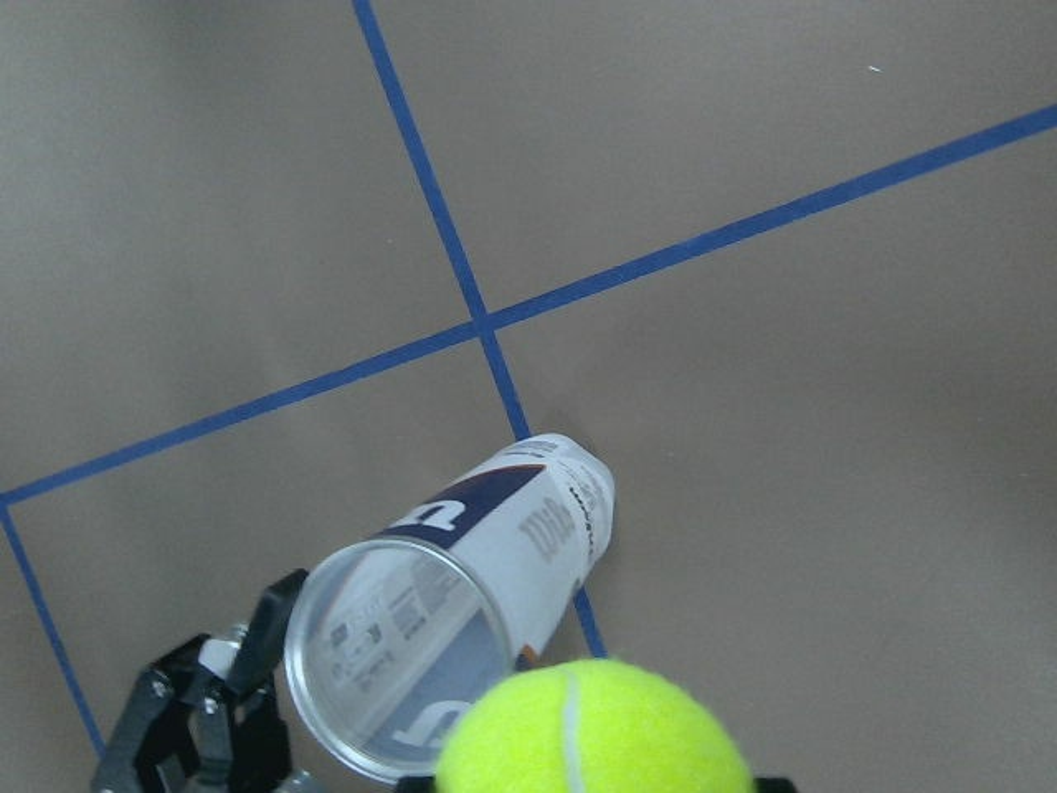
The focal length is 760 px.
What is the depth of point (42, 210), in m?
0.50
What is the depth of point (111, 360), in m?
0.51
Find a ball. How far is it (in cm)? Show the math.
Position in the image: (582, 726)
Edges: (456, 726), (720, 726)
Span in the image = 720 − 456 = 264 px
True span ≈ 5.0 cm
Depth = focal length × true span ÷ span in the image = 760 × 5.0 ÷ 264 = 14.4 cm
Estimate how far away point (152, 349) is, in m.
0.50
